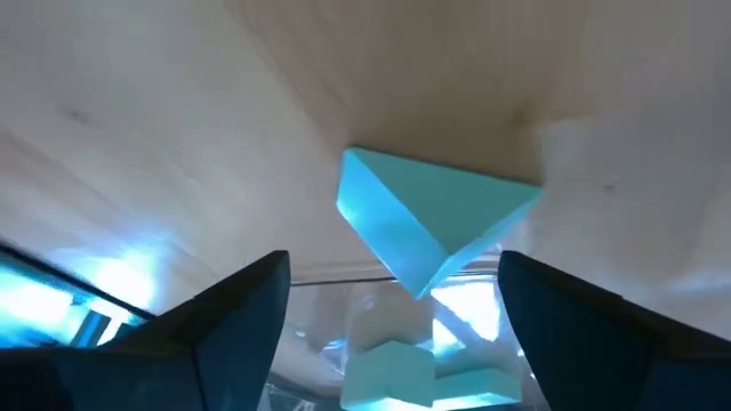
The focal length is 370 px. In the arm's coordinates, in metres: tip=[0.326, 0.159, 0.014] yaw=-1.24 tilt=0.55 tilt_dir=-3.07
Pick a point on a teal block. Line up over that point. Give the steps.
Teal block: at (428, 217)
Spot straight below the gripper: (400, 265)
Offset right in the picture ≈ 0.005 m
Offset up in the picture ≈ 0.024 m
Picture right, in the arm's axes = (cos(yaw), sin(yaw)) = (cos(-1.24), sin(-1.24)) = (0.325, -0.946)
Picture up, in the arm's axes = (-sin(yaw), cos(yaw)) = (0.946, 0.325)
Move = offset right × picture right + offset up × picture up = 0.005 × (0.325, -0.946) + 0.024 × (0.946, 0.325) = (0.024, 0.003) m
New position = tip + move = (0.326, 0.159) + (0.024, 0.003) = (0.350, 0.162) m
Length of the move = √(0.024² + 0.003²) = 0.024 m
Already lined up (within 0.02 m)? 0.024 ≥ 0.02, so no
